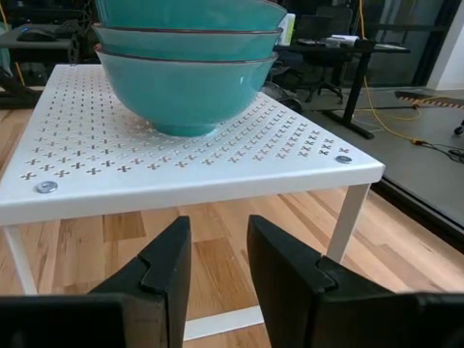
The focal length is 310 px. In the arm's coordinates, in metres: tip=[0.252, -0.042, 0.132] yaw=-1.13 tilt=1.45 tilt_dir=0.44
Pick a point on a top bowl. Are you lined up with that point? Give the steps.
Top bowl: at (198, 14)
Spot straight below the gripper: below the image
Gap right in the image: about -0.010 m
Gap up in the image: about 0.083 m
Image right, in the arm's axes = (cos(yaw), sin(yaw)) = (cos(-1.13), sin(-1.13)) = (0.427, -0.904)
Image up, in the arm's axes = (-sin(yaw), cos(yaw)) = (0.904, 0.427)
Move = gap right * image right + gap up * image up = -0.010 * (0.427, -0.904) + 0.083 * (0.904, 0.427) = (0.071, 0.044) m
New position = tip + move = (0.252, -0.042) + (0.071, 0.044) = (0.323, 0.002) m
Distance to move = sqrt(0.071^2 + 0.044^2) = 0.084 m
Lined up (within 0.02 m)? 0.084 >= 0.02, so no
